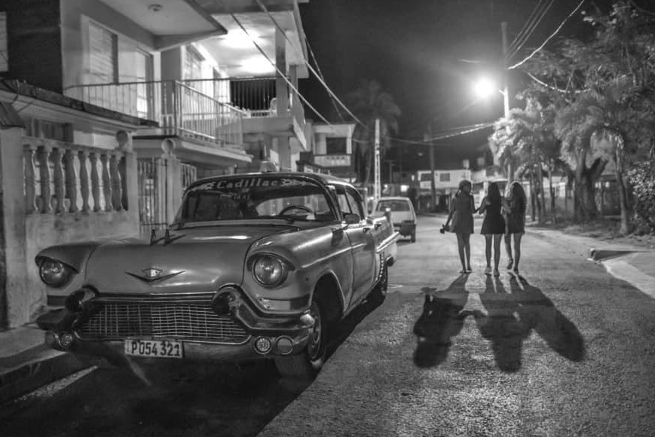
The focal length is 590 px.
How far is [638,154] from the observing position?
17653 millimetres

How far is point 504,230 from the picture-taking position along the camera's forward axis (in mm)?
10596

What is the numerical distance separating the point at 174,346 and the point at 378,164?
33.7 m

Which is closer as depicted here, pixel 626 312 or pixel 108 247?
pixel 108 247

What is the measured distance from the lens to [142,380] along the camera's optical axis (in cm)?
482

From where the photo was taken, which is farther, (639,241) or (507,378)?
(639,241)

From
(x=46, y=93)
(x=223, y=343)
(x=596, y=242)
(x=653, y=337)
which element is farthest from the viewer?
(x=596, y=242)

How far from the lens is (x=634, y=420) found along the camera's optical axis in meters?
3.77

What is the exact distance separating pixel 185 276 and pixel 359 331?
9.00 ft

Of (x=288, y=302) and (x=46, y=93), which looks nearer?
(x=288, y=302)

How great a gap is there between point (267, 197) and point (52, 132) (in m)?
7.18

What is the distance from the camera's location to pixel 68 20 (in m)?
11.4

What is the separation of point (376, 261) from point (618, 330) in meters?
2.62

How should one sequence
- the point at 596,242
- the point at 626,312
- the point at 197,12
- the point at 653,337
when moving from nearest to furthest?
the point at 653,337 < the point at 626,312 < the point at 197,12 < the point at 596,242

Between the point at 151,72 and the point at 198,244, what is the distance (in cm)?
1194

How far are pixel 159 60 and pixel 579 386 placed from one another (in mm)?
13851

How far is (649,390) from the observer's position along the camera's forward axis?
14.2 feet

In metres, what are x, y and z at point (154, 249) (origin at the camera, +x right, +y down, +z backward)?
(-1.27, 0.23, -4.31)

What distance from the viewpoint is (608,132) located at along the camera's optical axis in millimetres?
17561

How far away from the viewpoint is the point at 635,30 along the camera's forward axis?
618 inches

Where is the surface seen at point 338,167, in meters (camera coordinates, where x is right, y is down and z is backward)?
(0.52, -2.52, -29.32)

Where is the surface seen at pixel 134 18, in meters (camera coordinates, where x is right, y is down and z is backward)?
(-4.54, -4.71, -13.68)

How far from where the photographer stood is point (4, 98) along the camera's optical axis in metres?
8.11
